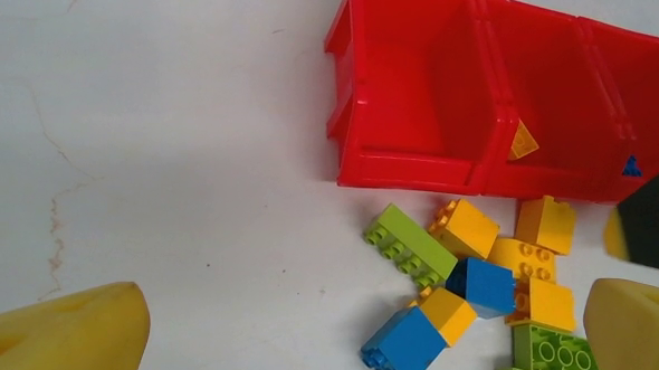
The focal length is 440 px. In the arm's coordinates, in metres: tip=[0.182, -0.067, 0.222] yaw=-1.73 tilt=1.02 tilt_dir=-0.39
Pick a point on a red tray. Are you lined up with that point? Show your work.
Red tray: pixel (402, 165)
Spot straight below the gripper: (245, 365)
Offset right in the image ≈ 0.093 m
Offset up in the image ≈ 0.130 m
Image right, in the arm's axes = (cos(yaw), sin(yaw)) = (cos(-1.73), sin(-1.73)) = (-0.159, -0.987)
Image up, in the arm's axes = (-sin(yaw), cos(yaw)) = (0.987, -0.159)
Move = offset right · image right + offset up · image up = 0.093 · (-0.159, -0.987) + 0.130 · (0.987, -0.159) = (0.114, -0.112) m
Goal = tip + move = (0.182, -0.067) + (0.114, -0.112) = (0.296, -0.179) m
Distance to move = √(0.114² + (-0.112)²) = 0.160 m
Lined up (within 0.02 m)? 0.160 ≥ 0.02, so no
